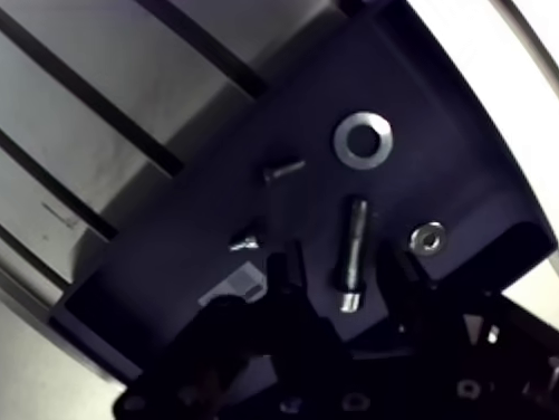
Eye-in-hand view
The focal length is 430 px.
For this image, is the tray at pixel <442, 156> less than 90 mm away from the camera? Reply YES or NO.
NO.
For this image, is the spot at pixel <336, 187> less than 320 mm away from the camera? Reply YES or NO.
YES.
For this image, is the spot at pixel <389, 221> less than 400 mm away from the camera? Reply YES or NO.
YES.
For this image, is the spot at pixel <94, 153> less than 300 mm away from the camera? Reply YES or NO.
YES.
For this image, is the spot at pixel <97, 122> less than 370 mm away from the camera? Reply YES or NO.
YES.
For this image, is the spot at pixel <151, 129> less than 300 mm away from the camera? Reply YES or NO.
YES.
